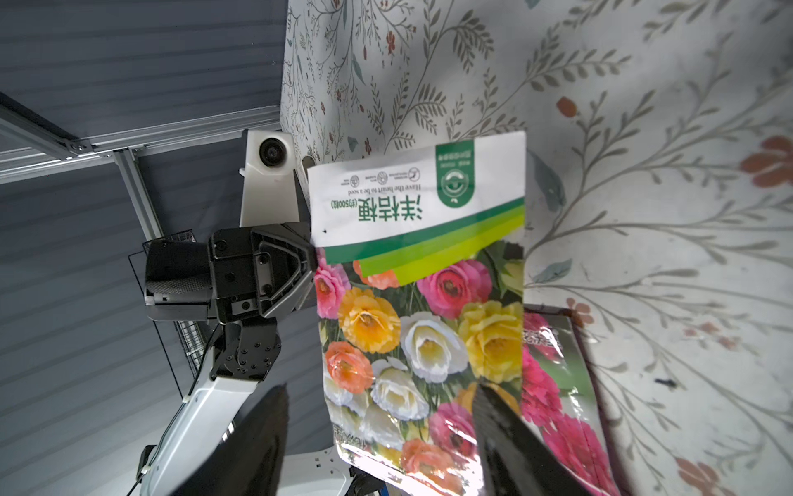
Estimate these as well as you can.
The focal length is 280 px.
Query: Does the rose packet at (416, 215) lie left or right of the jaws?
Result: right
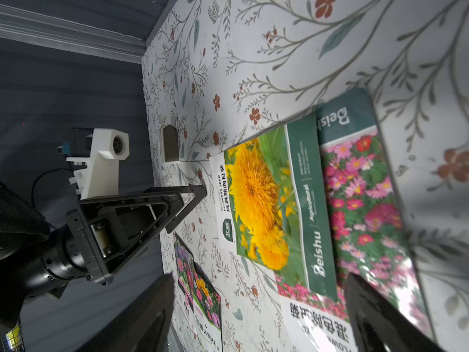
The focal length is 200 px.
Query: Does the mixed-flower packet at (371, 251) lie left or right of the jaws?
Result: right
